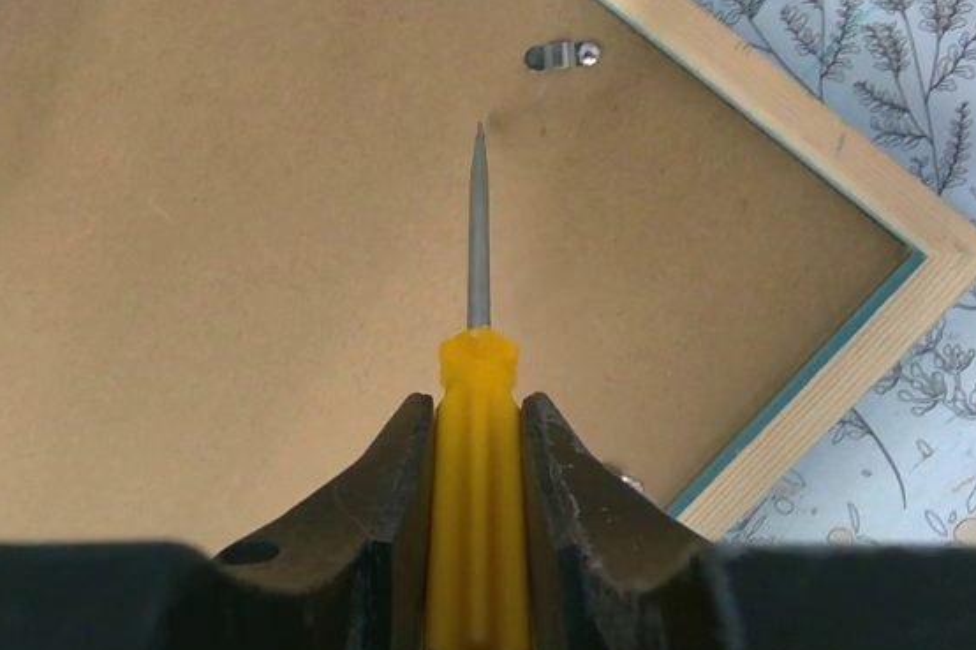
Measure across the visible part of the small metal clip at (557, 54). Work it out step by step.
Actual size ~ 2.3 cm
Edge pixels: (523, 58), (599, 51)
Apparent size = sqrt((599 - 523)**2 + (58 - 51)**2) = 76 px
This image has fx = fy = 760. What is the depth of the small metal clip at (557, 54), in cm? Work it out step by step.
Distance from the camera = focal length * actual size / apparent size = 760 * 2.3 / 76 = 23.0 cm
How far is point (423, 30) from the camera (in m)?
0.235
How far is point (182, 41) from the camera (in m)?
0.248
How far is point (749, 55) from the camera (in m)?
0.212
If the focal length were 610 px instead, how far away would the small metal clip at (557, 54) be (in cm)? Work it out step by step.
Distance from the camera = focal length * actual size / apparent size = 610 * 2.3 / 76 = 18.5 cm
